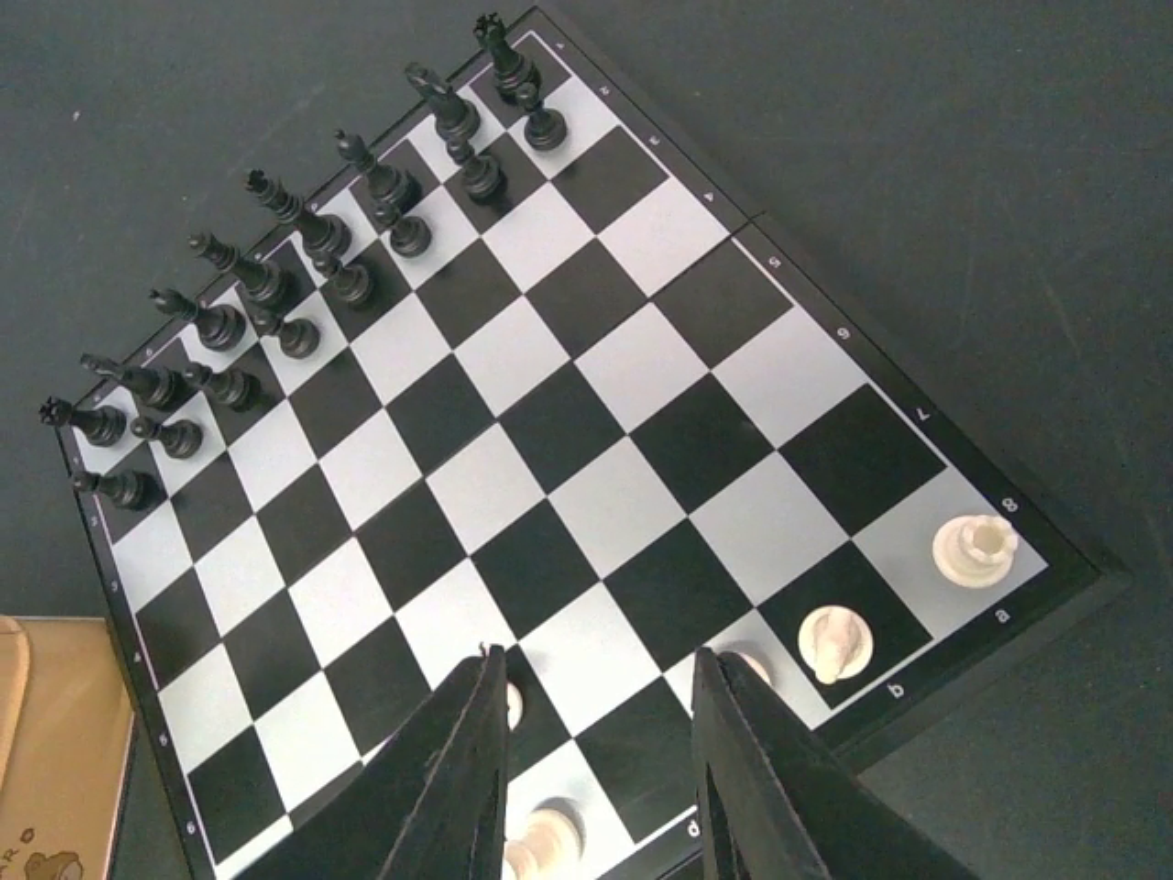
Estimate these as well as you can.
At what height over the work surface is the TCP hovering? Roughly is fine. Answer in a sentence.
I'd estimate 0.12 m.
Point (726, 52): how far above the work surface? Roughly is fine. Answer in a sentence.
It's 0.00 m up.
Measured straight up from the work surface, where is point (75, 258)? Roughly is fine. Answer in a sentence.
Its height is 0.00 m.
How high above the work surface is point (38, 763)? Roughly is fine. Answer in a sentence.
It's 0.03 m up.
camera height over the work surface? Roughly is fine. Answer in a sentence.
It's 0.22 m up.
